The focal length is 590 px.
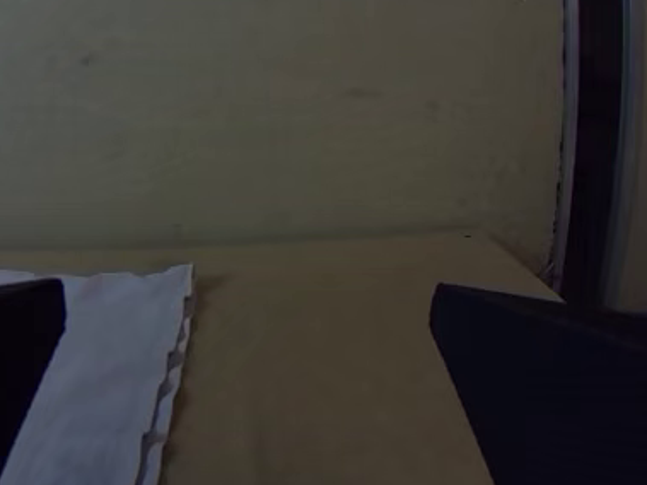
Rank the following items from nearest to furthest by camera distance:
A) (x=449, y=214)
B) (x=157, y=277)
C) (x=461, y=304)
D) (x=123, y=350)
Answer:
(x=461, y=304), (x=123, y=350), (x=157, y=277), (x=449, y=214)

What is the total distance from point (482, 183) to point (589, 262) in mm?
185

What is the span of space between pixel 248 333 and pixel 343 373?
0.080m

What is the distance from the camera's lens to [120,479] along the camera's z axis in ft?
0.848

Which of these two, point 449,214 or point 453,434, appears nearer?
point 453,434

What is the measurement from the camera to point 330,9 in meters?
0.519

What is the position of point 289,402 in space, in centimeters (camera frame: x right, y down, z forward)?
(-1.8, 9.3, 33.1)

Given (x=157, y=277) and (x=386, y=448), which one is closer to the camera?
(x=386, y=448)

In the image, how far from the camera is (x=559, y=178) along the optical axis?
615 mm

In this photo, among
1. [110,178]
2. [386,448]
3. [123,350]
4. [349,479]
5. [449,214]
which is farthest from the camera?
[449,214]

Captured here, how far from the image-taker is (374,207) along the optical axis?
1.934 ft

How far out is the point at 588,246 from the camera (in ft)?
2.124

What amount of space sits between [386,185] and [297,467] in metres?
0.356

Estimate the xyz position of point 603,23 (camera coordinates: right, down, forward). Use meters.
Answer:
(0.316, -0.226, 0.562)

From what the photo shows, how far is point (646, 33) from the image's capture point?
1.848 feet

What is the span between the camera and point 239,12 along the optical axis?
0.507 metres

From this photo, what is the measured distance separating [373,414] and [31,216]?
0.406 meters

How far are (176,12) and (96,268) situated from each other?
0.811 ft

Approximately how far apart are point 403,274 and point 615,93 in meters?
0.336

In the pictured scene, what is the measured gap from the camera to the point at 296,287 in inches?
18.70

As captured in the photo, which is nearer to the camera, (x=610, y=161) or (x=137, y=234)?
(x=137, y=234)

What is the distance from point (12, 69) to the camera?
491 millimetres

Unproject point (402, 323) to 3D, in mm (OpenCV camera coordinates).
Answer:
(56, 58, 416)
